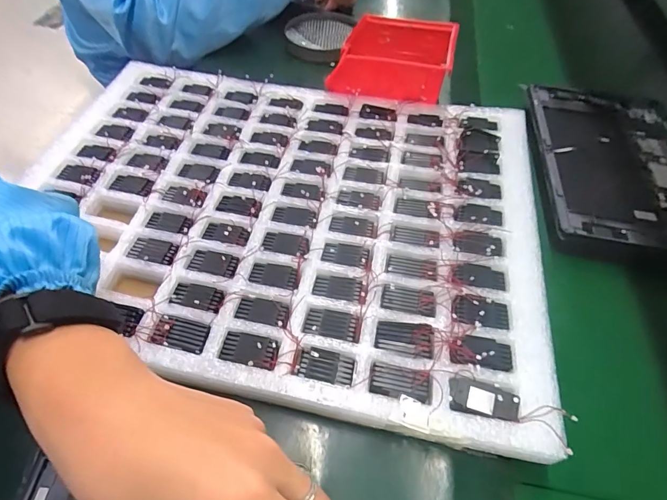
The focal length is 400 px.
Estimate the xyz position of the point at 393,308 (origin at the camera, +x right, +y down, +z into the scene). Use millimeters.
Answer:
(46, 46, 308)

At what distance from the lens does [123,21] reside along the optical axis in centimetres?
56.2

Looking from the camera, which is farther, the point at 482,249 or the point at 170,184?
the point at 170,184

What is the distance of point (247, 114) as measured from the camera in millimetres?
467

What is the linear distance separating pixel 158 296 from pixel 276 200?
0.461ft

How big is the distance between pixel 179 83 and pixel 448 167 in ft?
1.130

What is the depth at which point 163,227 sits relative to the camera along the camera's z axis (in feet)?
1.140

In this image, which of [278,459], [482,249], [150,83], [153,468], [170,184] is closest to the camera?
[153,468]

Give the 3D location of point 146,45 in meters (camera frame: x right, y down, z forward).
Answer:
(-0.271, -0.294, 0.578)

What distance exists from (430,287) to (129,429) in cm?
23.2

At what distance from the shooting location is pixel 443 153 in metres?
0.427

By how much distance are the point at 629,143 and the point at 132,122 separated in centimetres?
56.9

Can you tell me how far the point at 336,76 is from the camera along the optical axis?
0.506m

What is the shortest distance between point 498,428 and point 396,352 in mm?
79

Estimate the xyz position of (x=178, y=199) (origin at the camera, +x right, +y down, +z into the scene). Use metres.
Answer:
(-0.145, -0.047, 0.368)

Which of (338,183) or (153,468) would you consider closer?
(153,468)

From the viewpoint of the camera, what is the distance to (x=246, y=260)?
0.327 m

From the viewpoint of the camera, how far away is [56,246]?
22.6cm

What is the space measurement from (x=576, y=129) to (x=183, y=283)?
0.482 metres

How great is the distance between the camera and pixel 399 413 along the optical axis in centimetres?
25.5

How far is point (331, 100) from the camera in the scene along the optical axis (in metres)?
0.499

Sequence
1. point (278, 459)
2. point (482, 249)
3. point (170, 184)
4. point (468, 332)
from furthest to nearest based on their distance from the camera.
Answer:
point (170, 184) > point (482, 249) > point (468, 332) > point (278, 459)

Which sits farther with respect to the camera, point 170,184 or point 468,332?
point 170,184
